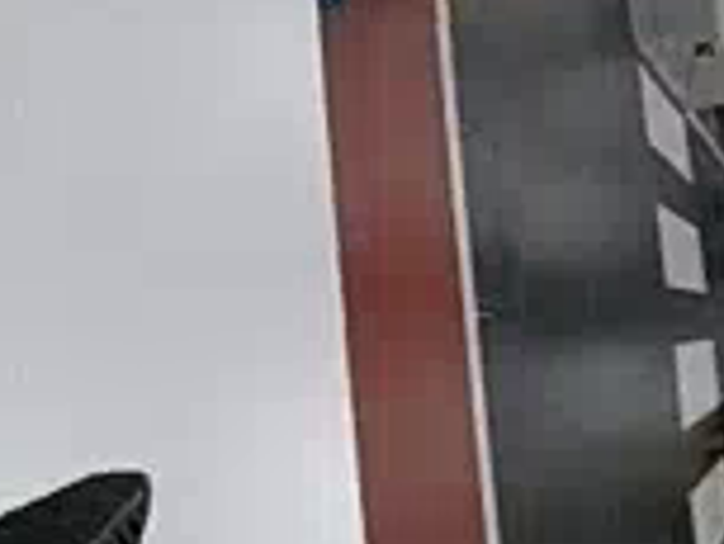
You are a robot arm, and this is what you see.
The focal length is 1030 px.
Out of the point at x=513, y=276 and the point at x=333, y=106, closest to the camera is the point at x=333, y=106.
Out of the point at x=437, y=385 and the point at x=574, y=338, closest to the camera is the point at x=437, y=385.
Out of the point at x=347, y=167 and the point at x=589, y=447, closest to the camera is the point at x=347, y=167.
Measured from the camera, the point at x=589, y=21 is 5.60m away.
The segment joining the point at x=574, y=338 and the point at x=513, y=276 has a length of 0.79m.
